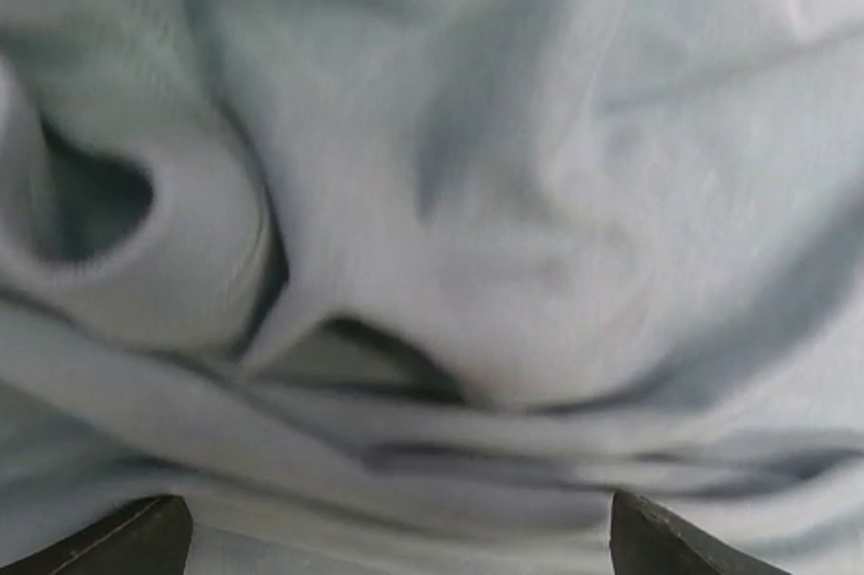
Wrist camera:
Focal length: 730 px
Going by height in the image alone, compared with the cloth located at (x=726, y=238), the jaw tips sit lower.
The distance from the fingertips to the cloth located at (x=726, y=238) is 107 mm.
